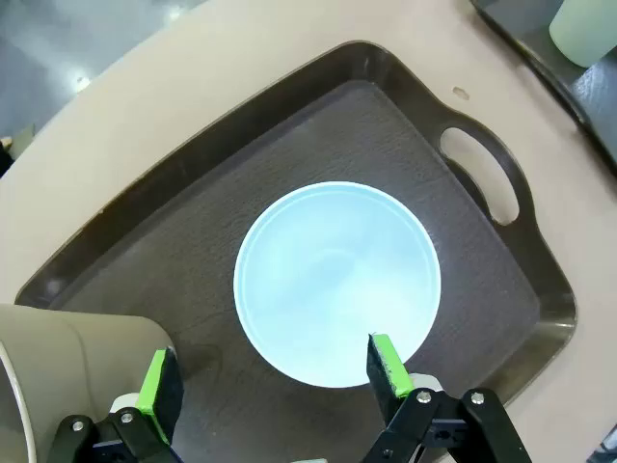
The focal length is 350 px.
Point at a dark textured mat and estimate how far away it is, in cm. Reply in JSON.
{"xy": [174, 242], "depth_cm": 25.3}
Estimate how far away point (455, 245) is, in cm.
24.1
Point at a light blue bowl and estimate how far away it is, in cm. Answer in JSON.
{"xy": [337, 284], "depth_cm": 19.6}
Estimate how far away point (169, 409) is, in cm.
11.3
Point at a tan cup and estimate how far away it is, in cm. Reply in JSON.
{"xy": [67, 358], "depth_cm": 12.0}
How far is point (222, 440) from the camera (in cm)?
22.8
